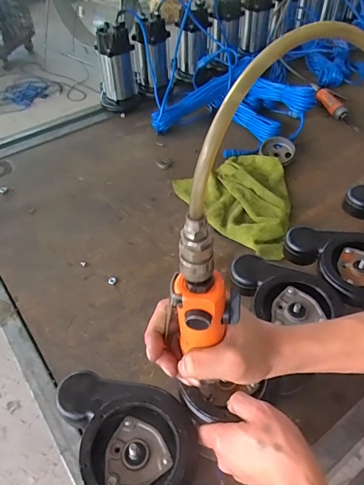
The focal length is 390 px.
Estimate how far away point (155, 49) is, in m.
1.129
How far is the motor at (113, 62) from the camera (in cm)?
116.1
